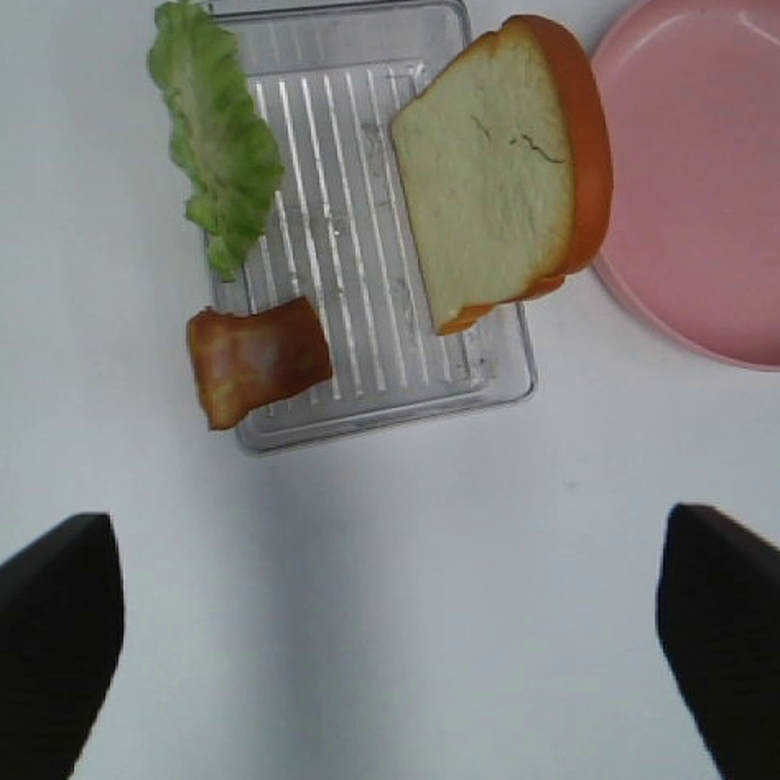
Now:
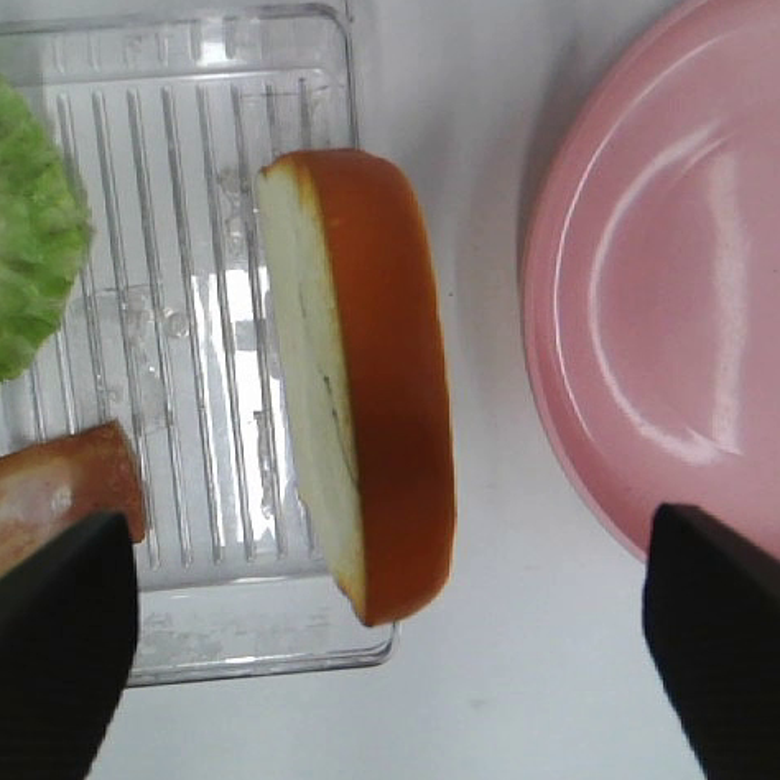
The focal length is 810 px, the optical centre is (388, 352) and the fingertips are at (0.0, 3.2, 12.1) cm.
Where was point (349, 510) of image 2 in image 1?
[553, 200]
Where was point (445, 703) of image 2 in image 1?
[550, 484]
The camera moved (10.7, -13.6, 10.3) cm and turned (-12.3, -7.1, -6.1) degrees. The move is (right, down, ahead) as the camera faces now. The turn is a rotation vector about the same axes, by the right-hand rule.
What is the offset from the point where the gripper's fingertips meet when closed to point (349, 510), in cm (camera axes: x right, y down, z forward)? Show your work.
Match in image 1: (553, 200)
Lens distortion: small
Without the rotation = (553, 200) rotated by (12.3, 7.1, 6.1) degrees = (703, 27)
Shift in y = 27 - 510 = -483 px
Pixels from centre = 27 - 352 = -325 px
Depth = (focal length × move down - pixels from centre × move ahead) / shift = (810 × (-13.6) - (-325) × 10.3) / (-483) = (-11016 - (-3347.5)) / (-483) = -7668.5 / (-483) = 15.9 cm
Right of the camera = (x - centre x) × depth / focal length = (349 - 388) × 15.9 / 810 = -0.8 cm
Down from the camera = (y - centre y) × depth / focal length = (510 - 352) × 15.9 / 810 = 3.1 cm
From the fingertips = (right, down, depth) - fingertips = (-0.8, 3.1, 15.9) - (0.0, 3.2, 12.1) = (-0.8, -0.1, 3.8) cm
Between the fingers? no
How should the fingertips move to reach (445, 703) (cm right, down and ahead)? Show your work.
Match in image 1: (550, 484)
Lens distortion: small
Without the rotation = (550, 484) rotated by (12.3, 7.1, 6.1) degrees = (649, 333)
Shift in y = 333 - 703 = -370 px
Pixels from centre = 333 - 352 = -19 px
Depth = (focal length × move down - pixels from centre × move ahead) / shift = (810 × (-13.6) - (-19) × 10.3) / (-370) = (-11016 - (-195.7)) / (-370) = -10820.3 / (-370) = 29.2 cm
Right of the camera ≈ 2.0 cm
Down from the camera ≈ 12.5 cm
From the fingertips = (right, down, depth) - fingertips = (2.0, 12.5, 29.2) - (0.0, 3.2, 12.1) = (2.0, 9.3, 17.1) cm
Between the fingers? no
